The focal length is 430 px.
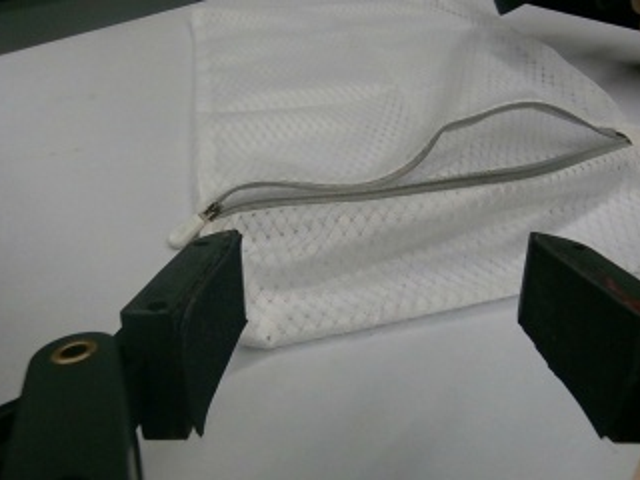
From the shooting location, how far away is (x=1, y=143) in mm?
277

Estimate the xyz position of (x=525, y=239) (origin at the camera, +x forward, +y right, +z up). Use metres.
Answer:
(0.209, 0.102, 0.001)

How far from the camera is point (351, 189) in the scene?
0.768 ft

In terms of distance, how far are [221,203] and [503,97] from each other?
214 mm

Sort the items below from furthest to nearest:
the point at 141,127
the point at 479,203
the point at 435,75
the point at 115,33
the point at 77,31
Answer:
the point at 77,31, the point at 115,33, the point at 435,75, the point at 141,127, the point at 479,203

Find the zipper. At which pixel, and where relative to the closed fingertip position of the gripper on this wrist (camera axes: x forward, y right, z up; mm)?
(419, 171), offset (131, 40, 45)

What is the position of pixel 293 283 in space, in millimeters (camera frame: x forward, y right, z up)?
(192, -11, -19)

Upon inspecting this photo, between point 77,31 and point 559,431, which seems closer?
point 559,431

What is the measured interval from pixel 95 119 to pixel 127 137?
0.118 feet

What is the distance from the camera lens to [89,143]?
27.6 centimetres

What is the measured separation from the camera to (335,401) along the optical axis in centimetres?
15.7

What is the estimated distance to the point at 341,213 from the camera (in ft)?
0.725

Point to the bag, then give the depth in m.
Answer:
(399,111), 0.293 m

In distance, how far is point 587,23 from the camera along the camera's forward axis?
1.355 feet

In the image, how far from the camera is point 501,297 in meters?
0.185

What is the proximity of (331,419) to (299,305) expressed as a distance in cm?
5.0

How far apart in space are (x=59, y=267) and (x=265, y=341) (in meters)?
0.107

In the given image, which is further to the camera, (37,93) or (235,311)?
(37,93)

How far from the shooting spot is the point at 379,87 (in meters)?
0.319
